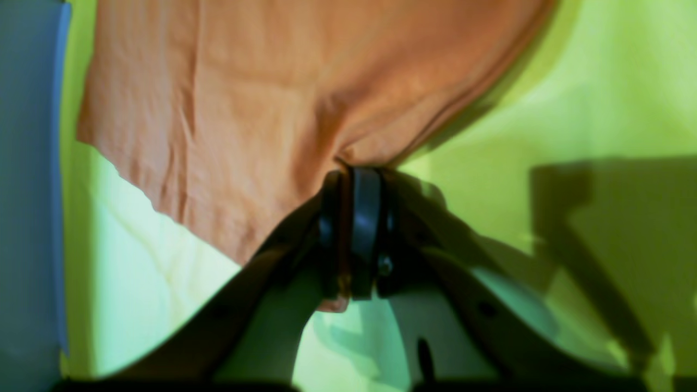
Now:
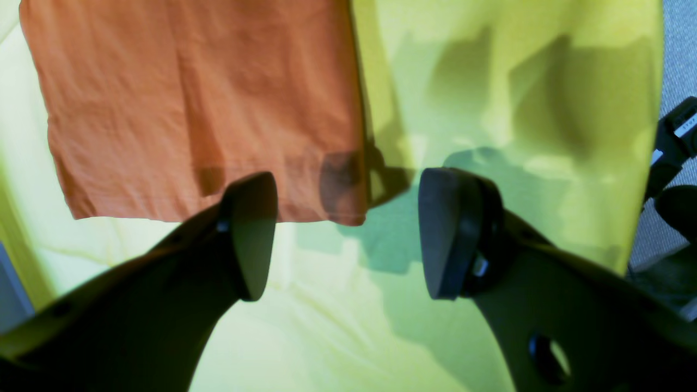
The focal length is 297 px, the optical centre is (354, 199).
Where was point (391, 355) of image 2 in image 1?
out of view
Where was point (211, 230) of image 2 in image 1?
on the gripper
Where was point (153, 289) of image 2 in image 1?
on the gripper
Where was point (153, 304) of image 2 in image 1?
on the gripper
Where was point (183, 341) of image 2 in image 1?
on the gripper
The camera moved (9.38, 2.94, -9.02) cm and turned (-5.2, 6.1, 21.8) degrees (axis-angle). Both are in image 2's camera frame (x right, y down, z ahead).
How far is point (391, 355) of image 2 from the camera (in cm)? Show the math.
In image 1: out of view, so can't triangulate
Depth ≈ 20.7 cm
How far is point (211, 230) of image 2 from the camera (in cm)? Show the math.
In image 1: it moves with the camera, so can't triangulate
Depth ≈ 8.0 cm
